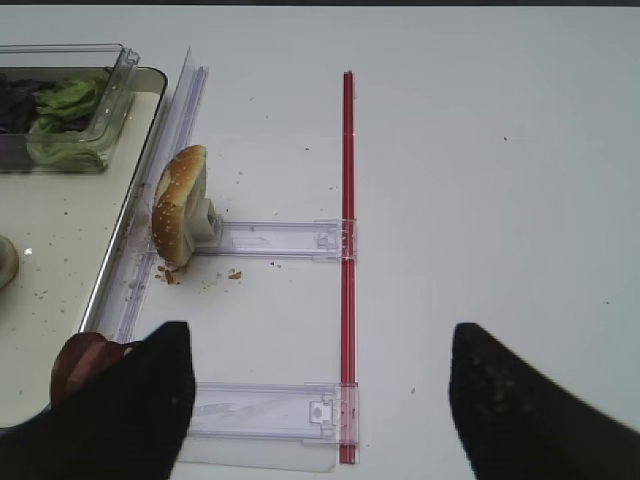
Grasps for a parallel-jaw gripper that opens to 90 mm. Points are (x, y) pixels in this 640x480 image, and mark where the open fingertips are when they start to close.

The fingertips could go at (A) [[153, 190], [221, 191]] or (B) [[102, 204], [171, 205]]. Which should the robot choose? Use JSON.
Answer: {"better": "A", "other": "finger_hits_object"}

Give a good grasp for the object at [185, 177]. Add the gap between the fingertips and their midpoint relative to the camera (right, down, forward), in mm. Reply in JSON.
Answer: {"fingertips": [[147, 202], [220, 205]], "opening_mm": 55, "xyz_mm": [-104, -16, 366]}

